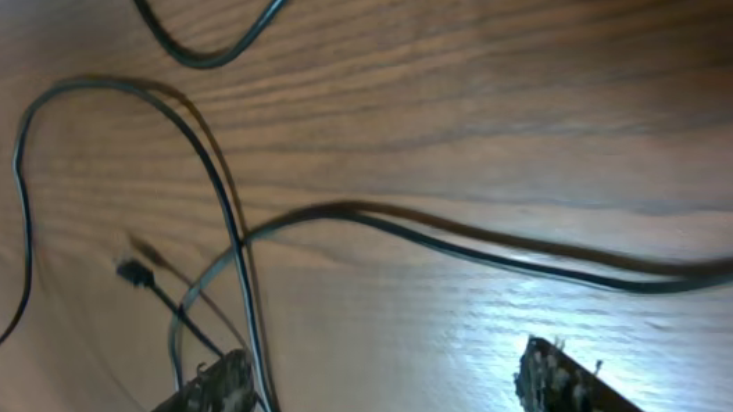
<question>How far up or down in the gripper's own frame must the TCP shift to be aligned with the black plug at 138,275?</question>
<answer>down: 80 millimetres</answer>
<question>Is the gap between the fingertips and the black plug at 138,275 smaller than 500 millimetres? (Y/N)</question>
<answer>Y</answer>
